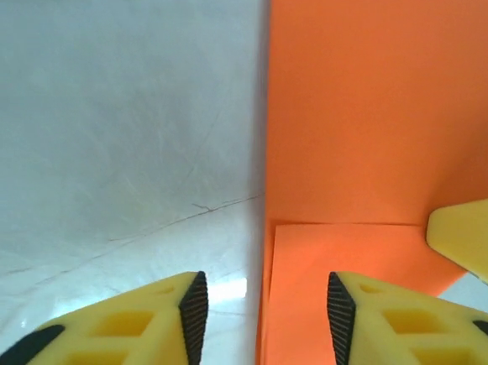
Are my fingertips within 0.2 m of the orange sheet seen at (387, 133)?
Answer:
Yes.
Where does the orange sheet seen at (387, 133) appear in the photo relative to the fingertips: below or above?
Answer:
Above.
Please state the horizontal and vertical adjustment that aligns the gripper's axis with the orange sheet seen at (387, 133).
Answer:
0.052 m to the right and 0.022 m up.
